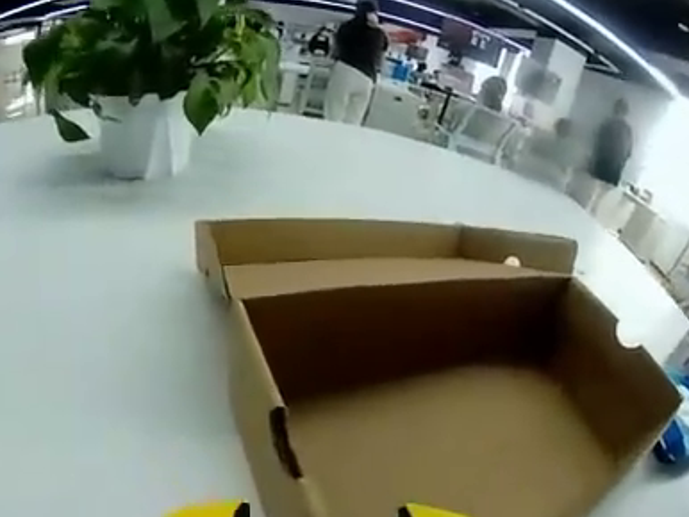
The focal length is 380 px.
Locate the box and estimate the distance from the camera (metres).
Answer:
[450,403], 0.256 metres

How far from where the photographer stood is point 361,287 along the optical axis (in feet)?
0.688

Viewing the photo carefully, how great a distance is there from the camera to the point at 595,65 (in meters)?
4.110

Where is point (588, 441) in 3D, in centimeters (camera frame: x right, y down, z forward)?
(21.7, 14.6, 24.9)

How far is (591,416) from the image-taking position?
260 millimetres

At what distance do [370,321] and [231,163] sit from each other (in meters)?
0.423

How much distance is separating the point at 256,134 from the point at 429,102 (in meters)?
2.828

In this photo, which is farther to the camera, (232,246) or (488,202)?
(488,202)

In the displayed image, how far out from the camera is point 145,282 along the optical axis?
0.292 m

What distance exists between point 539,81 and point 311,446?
3.856 m

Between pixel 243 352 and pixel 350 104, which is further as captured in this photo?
pixel 350 104

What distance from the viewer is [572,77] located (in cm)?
435.6

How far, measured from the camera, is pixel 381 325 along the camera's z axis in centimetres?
23.2

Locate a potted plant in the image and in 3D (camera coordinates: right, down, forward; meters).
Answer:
[156, 65], at (-0.202, -0.229, 0.347)

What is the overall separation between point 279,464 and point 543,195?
103.6 centimetres

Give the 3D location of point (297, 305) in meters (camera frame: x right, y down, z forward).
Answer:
(-0.025, 0.025, 0.195)

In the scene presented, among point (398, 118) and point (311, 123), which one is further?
point (398, 118)

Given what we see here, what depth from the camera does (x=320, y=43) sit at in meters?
4.397

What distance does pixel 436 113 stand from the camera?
121.08 inches
